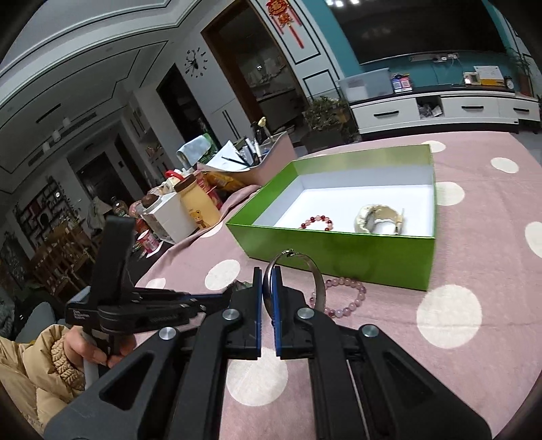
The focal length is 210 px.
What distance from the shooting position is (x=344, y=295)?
0.680 ft

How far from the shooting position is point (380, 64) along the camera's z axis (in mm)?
1310

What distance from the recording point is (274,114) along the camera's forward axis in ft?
10.273

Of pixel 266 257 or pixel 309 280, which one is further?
pixel 266 257

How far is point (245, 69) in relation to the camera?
3.501 meters

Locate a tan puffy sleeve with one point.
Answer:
[24, 372]

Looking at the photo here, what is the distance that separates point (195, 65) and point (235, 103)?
94.5cm

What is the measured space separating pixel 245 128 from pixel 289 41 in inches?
55.86

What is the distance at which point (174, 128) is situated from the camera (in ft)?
11.355

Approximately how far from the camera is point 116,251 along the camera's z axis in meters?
0.140

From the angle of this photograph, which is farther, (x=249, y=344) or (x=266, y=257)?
(x=266, y=257)

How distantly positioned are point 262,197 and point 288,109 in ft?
11.902

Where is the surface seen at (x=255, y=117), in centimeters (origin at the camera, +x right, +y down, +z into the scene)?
(-17.0, -141.0, 264.0)

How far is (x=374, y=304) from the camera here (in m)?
0.179

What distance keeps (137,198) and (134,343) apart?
18.104ft

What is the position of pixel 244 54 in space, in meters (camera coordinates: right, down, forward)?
(-0.481, -3.396, 3.258)

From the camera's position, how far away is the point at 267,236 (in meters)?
0.259

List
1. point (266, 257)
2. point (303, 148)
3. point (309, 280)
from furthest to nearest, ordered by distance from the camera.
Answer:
1. point (303, 148)
2. point (266, 257)
3. point (309, 280)
